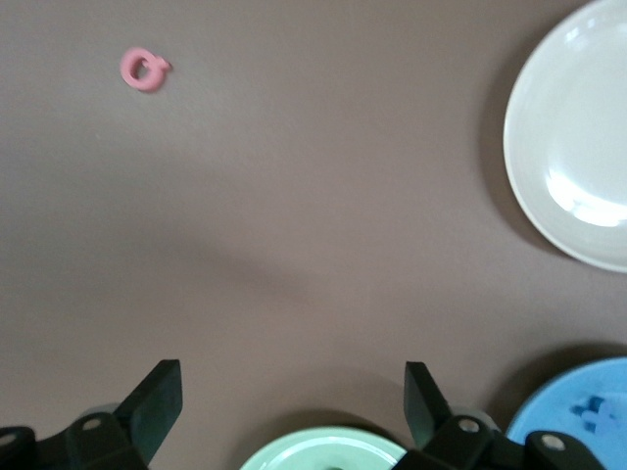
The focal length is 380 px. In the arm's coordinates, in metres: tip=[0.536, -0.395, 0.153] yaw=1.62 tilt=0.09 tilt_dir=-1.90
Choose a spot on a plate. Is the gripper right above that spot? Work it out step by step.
Plate: at (564, 134)
Going straight down, the gripper lands at: (320, 301)
Error right in the image ≈ 0.190 m
Error up in the image ≈ 0.131 m
Image right, in the arm's axes = (cos(yaw), sin(yaw)) = (cos(1.62), sin(1.62)) = (-0.049, 0.999)
Image up, in the arm's axes = (-sin(yaw), cos(yaw)) = (-0.999, -0.049)
Move = error right × image right + error up × image up = 0.190 × (-0.049, 0.999) + 0.131 × (-0.999, -0.049) = (-0.140, 0.183) m
Target = tip + move = (0.536, -0.395) + (-0.140, 0.183) = (0.396, -0.212) m
Distance to move = √((-0.140)² + 0.183²) = 0.230 m
Lined up (within 0.02 m)? 0.230 ≥ 0.02, so no
